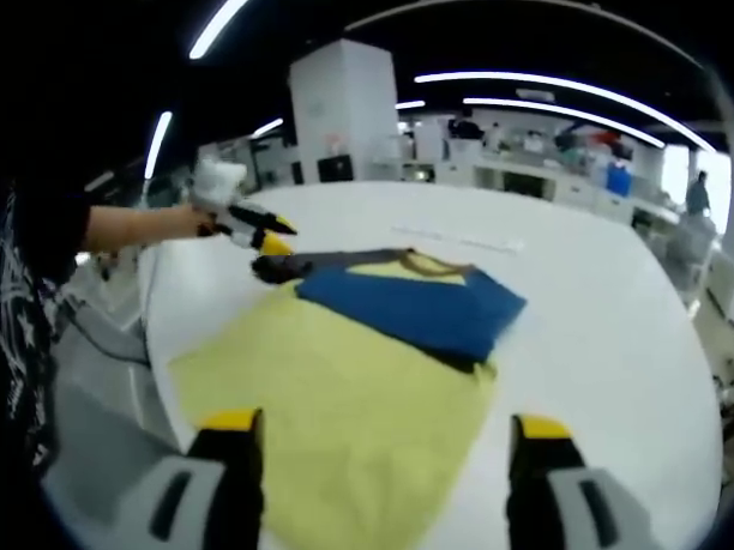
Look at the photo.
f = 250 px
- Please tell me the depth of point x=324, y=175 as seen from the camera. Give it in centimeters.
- 273.9 cm
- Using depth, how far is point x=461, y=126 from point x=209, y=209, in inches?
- 174.0 in
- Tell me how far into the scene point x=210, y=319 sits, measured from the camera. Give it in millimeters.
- 366 mm
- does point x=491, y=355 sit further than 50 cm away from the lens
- Nope
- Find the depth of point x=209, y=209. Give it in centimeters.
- 31.6 cm
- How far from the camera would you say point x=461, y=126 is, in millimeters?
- 3526 mm
